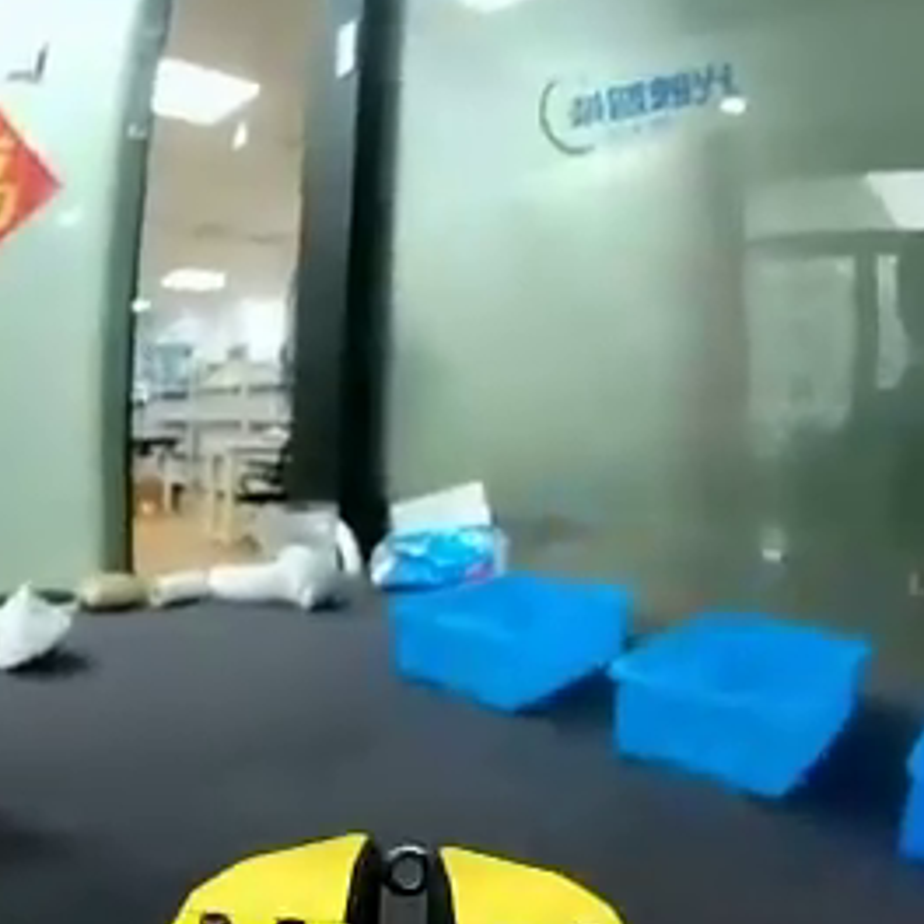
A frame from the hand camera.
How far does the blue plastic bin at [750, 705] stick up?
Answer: It's 2.0 inches tall.
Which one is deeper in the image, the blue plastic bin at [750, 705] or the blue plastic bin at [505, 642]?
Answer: The blue plastic bin at [505, 642], I'd say.
